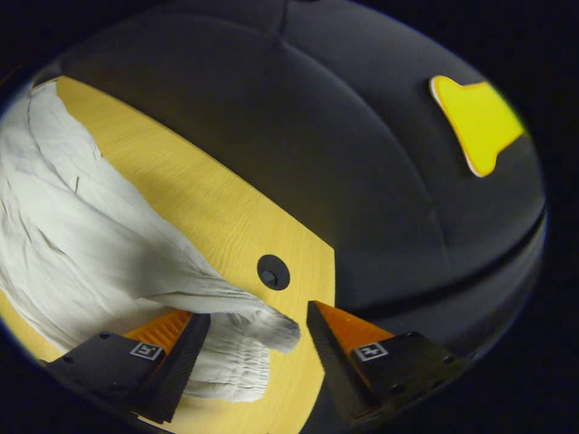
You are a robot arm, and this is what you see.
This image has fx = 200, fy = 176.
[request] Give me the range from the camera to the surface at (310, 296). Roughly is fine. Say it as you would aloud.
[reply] twenty-eight centimetres
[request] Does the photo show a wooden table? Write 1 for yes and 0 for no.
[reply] 1
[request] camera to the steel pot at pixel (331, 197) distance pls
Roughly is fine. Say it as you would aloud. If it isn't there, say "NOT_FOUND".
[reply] NOT_FOUND
